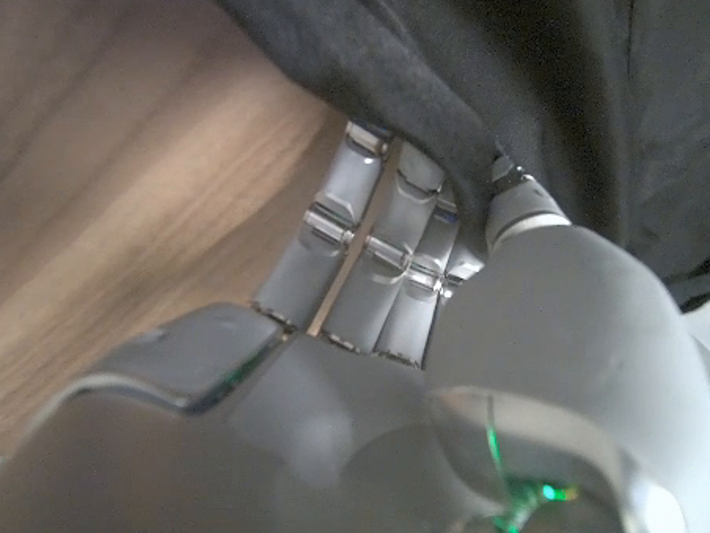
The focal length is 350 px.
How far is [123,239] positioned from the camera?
14.3 cm

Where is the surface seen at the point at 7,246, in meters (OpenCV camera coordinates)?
(-0.112, -0.006, 0.137)

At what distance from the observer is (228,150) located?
0.129 m

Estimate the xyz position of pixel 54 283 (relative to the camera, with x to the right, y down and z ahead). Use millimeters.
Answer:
(-108, 6, 149)

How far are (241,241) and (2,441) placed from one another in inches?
6.04

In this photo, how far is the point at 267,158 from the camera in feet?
0.440

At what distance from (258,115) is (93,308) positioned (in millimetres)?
102

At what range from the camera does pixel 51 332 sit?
6.42 inches

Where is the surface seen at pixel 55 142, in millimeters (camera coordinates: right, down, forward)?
(-84, -33, 117)

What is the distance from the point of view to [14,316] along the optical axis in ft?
0.509

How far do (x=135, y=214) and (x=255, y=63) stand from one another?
6.5 cm

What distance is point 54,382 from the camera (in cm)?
18.2

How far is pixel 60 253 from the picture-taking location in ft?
0.464

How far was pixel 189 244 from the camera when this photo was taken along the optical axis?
0.493 ft

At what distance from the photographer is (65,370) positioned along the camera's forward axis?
0.178 metres
